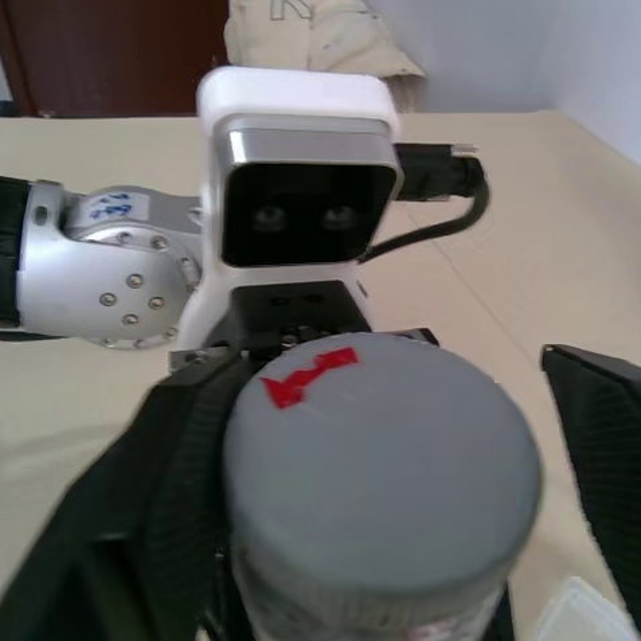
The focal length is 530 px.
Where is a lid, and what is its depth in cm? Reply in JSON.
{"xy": [379, 453], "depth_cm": 7.4}
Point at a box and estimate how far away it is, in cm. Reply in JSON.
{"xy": [582, 617], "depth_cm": 26.1}
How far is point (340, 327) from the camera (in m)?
0.139
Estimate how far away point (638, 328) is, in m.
0.449
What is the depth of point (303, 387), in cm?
8.3
